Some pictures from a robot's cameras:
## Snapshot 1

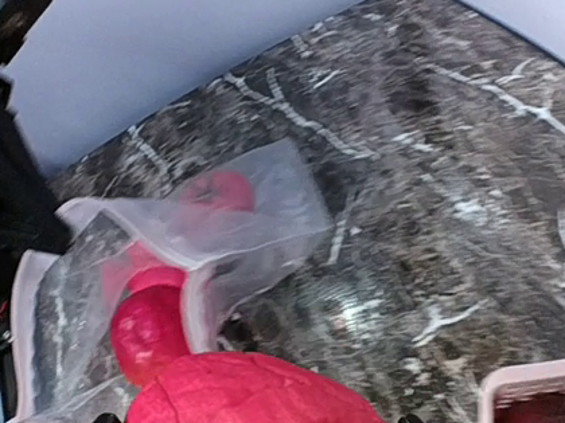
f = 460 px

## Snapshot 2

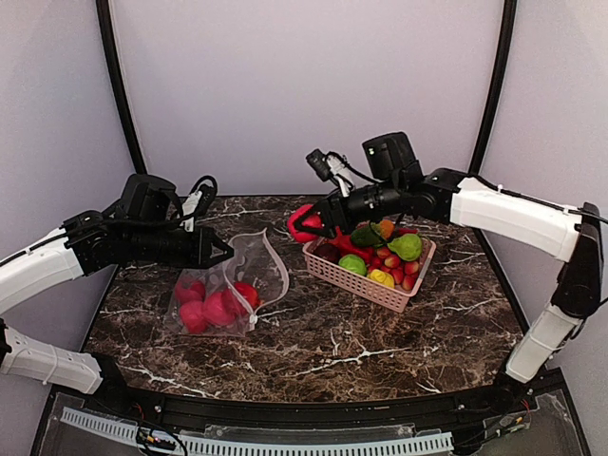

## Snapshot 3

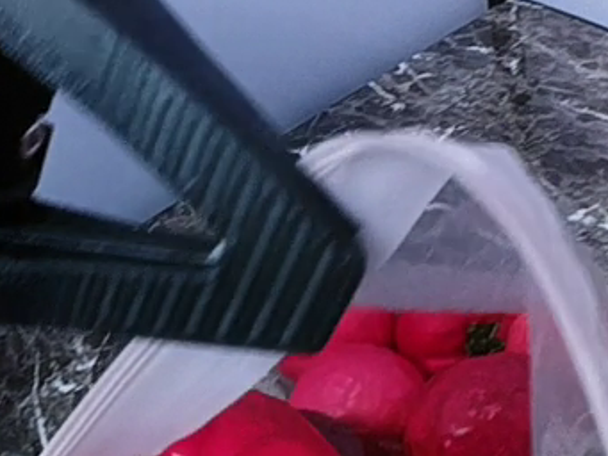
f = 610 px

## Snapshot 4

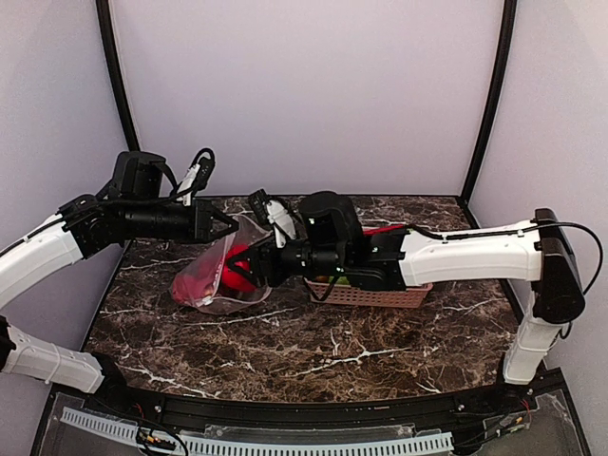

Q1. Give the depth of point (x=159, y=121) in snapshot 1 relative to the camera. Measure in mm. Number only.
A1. 633

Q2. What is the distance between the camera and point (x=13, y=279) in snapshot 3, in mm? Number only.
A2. 69

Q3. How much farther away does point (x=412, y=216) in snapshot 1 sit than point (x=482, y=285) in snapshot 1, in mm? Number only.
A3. 60

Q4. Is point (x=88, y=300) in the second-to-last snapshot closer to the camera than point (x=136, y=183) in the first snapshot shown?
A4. yes

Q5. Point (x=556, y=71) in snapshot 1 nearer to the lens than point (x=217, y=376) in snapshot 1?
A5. no

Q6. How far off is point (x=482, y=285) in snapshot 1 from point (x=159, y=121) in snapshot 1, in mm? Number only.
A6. 476

